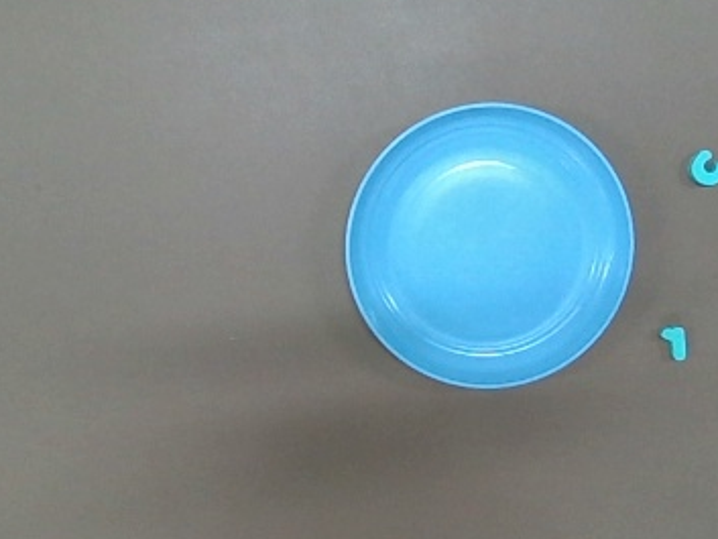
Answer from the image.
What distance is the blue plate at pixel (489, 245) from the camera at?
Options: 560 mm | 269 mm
560 mm
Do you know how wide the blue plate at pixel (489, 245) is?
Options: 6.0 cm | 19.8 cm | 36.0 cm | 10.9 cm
19.8 cm
